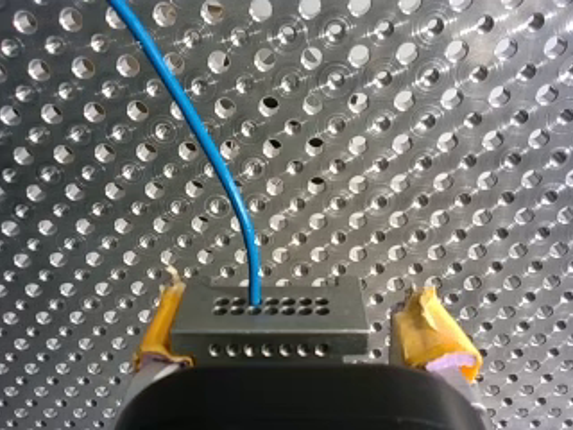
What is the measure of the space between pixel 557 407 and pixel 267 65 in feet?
0.871

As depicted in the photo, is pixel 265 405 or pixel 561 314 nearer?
pixel 265 405

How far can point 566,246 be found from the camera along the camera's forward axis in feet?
0.881

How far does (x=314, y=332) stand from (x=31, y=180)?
0.675 ft

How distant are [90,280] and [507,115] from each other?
227 mm

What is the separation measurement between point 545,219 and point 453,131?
0.067 metres

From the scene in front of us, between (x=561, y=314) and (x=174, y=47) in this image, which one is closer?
(x=174, y=47)

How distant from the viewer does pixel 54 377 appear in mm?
336

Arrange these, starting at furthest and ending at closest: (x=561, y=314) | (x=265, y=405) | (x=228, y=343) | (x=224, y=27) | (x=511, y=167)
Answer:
(x=561, y=314) → (x=511, y=167) → (x=224, y=27) → (x=228, y=343) → (x=265, y=405)

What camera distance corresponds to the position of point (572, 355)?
0.993 ft

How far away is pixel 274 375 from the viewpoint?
0.089 metres

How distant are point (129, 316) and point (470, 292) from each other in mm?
189

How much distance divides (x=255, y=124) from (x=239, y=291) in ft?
0.428

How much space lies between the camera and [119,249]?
286 millimetres

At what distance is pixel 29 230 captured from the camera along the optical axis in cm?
28.3

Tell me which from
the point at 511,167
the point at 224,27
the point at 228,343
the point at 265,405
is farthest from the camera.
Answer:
the point at 511,167

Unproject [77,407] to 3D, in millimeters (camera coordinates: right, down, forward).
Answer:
(-135, 125, 349)

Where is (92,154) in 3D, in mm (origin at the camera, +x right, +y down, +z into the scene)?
(-93, -28, 260)

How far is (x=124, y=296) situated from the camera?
0.988ft

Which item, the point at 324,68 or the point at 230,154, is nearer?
the point at 324,68

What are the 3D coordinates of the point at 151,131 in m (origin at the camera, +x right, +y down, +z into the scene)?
(-0.063, -0.039, 0.252)

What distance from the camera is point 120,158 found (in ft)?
0.853

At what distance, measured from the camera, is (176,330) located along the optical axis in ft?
0.387
